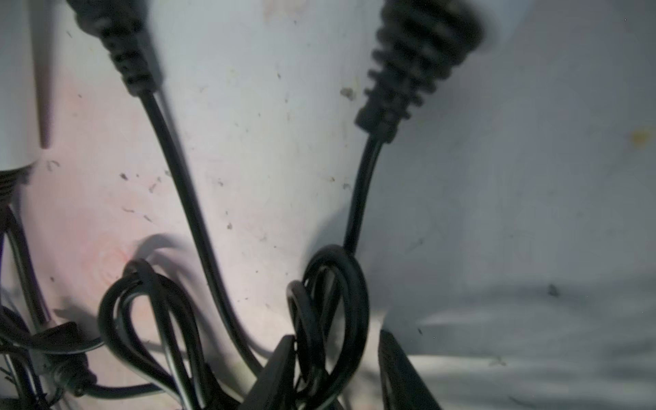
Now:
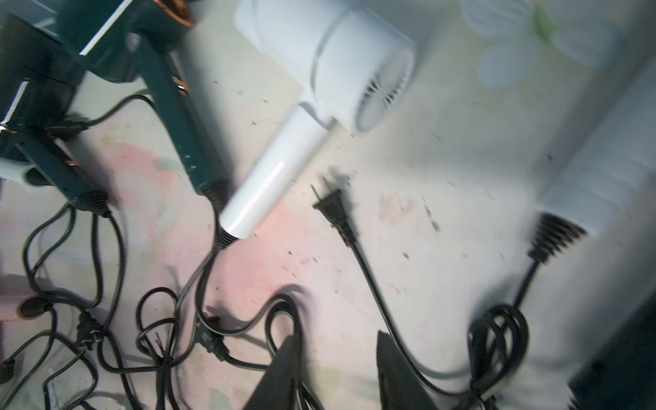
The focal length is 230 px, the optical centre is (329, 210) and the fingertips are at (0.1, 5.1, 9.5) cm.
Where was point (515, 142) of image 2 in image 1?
out of view
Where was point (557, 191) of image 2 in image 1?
out of view
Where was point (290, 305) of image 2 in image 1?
[145, 279]
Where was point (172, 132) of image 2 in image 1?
out of view
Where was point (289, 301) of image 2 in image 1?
[146, 272]
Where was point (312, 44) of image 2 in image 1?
out of view
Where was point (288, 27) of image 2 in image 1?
out of view
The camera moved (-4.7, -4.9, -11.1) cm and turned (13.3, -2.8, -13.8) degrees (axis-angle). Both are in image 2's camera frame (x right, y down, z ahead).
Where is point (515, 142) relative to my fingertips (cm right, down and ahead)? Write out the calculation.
In image 1: out of view, so can't triangulate
Depth: about 17.0 cm
Right of the camera: about 13.7 cm
Down from the camera: about -4.7 cm
Offset = (right, down, depth) - fingertips = (13.7, -4.7, 17.0) - (0.1, 5.1, 9.5) = (13.6, -9.8, 7.5) cm
Is that point where the fingertips would close? no
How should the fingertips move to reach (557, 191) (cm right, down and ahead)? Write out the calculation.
In image 1: out of view, so can't triangulate
Depth: about 14.6 cm
Right of the camera = (x - centre x) * depth / focal length = (557 - 329) * 14.6 / 230 = 14.5 cm
Down from the camera = (y - centre y) * depth / focal length = (191 - 210) * 14.6 / 230 = -1.2 cm
Offset = (right, down, depth) - fingertips = (14.5, -1.2, 14.6) - (0.1, 5.1, 9.5) = (14.4, -6.3, 5.1) cm
Is that point where the fingertips would close? no
